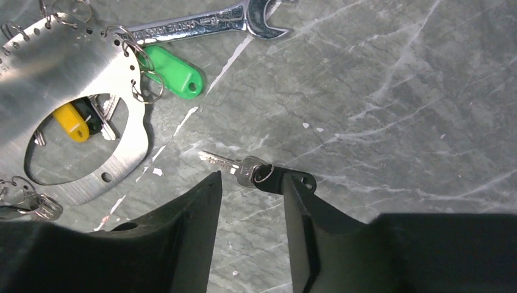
**Question:** Is the yellow-headed key at <69, 122> still farther away than 10cm along the line the tool tip is pointing?
[A] No
[B] Yes
**Answer:** A

**Question:** From the fingertips, how far forward (along the gripper axis) is the black-headed key at <244, 168>?
[A] 3.7cm
[B] 6.6cm
**Answer:** A

**Question:** The green-headed key at <177, 73> is to the right of the end effector, true?
[A] Yes
[B] No
**Answer:** B

**Question:** distance camera the wrench
[A] 17.5cm
[B] 37.1cm
[C] 78.6cm
[D] 8.3cm
**Answer:** A

**Question:** To center the gripper on the yellow-headed key at <69, 122>, go left or right?
[A] right
[B] left
**Answer:** B

**Question:** Lateral offset direction of the wrench relative to the TCP: left or right?
[A] left
[B] right
**Answer:** A

